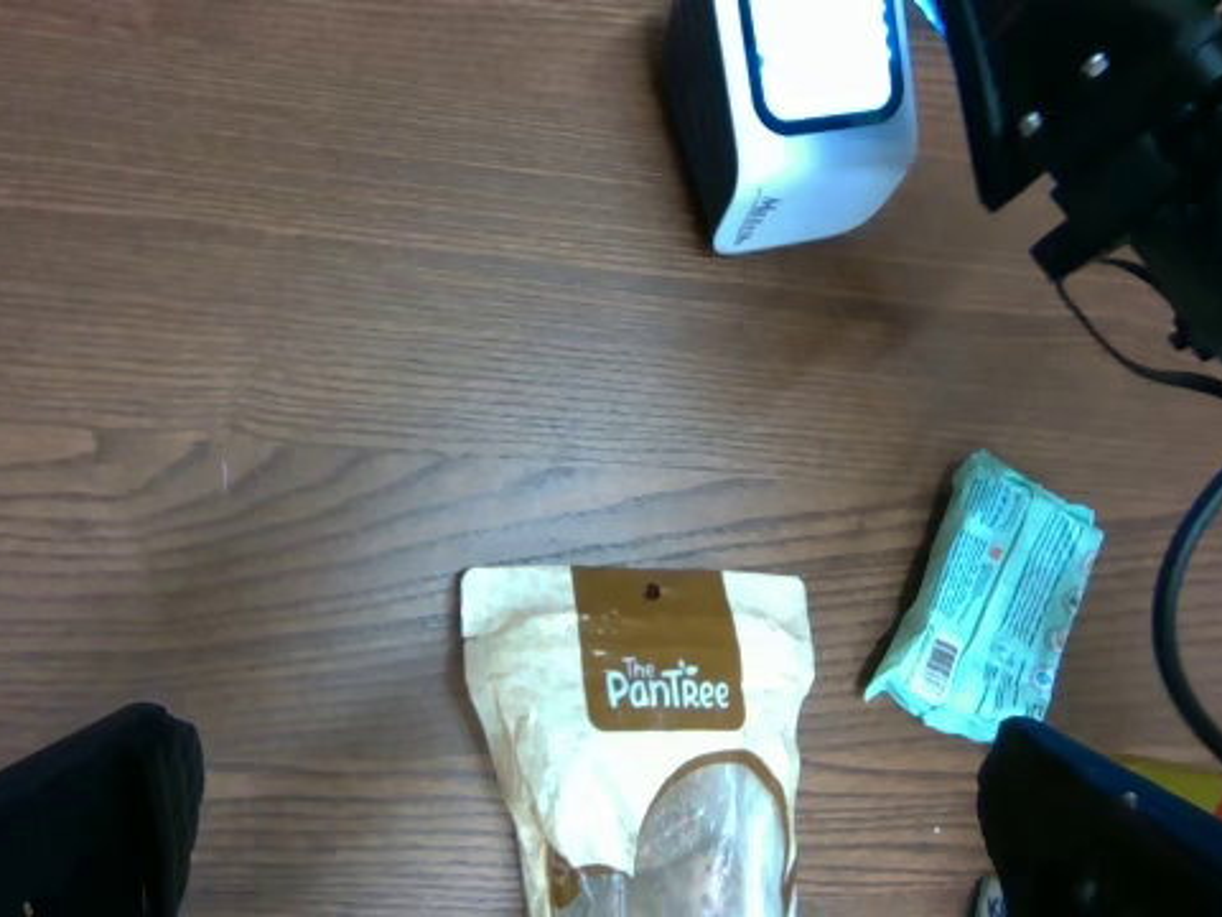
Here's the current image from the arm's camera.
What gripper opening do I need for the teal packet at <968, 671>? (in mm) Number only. 72
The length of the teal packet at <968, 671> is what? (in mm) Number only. 118
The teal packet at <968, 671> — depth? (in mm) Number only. 358
